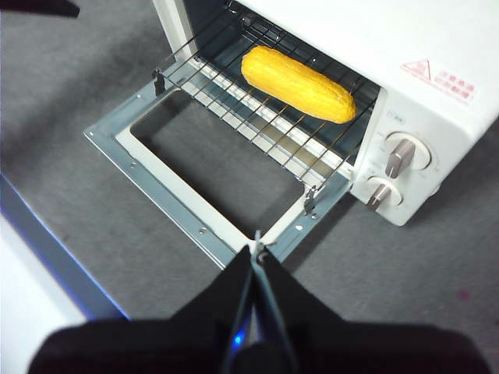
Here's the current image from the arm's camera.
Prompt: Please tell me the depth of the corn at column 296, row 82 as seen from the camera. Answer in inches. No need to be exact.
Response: Depth: 14 inches.

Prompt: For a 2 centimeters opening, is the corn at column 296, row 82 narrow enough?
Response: no

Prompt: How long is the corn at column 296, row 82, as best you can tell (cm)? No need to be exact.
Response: around 13 centimeters

